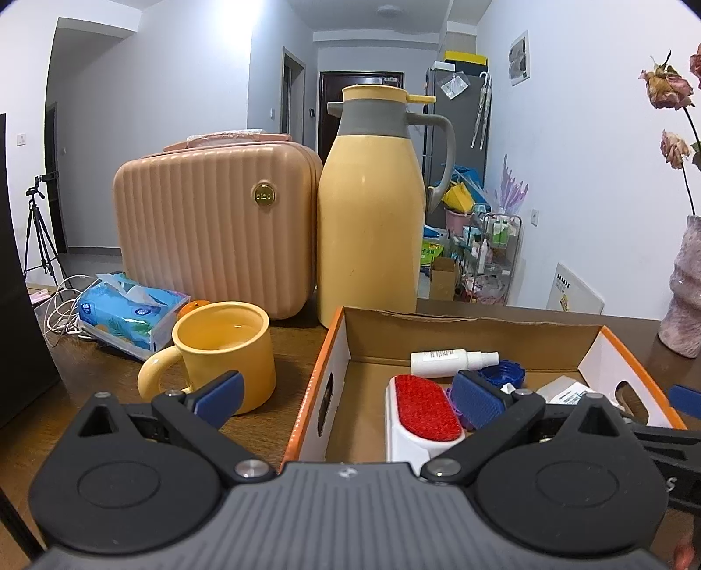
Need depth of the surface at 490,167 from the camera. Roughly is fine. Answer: 2.4 metres
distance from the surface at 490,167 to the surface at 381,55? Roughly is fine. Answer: 2.6 metres
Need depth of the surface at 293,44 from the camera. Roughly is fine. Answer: 2.8 metres
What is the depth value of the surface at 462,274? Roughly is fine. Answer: 2.2 metres
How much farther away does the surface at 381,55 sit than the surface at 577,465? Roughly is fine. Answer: 3.5 metres
